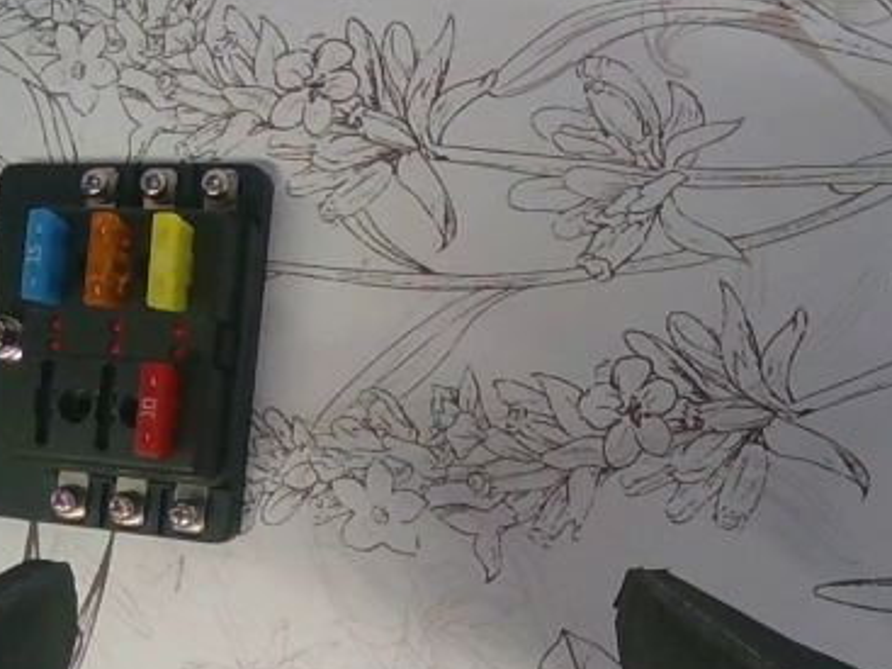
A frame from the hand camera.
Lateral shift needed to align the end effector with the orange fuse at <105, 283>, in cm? 4.7 centimeters to the left
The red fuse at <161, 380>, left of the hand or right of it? Left
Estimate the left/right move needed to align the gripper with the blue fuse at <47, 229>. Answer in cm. 6.1 centimeters to the left
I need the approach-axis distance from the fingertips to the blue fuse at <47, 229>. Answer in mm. 86 millimeters
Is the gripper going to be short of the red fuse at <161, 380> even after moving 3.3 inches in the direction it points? No
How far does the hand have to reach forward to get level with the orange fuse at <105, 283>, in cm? 7.5 centimeters
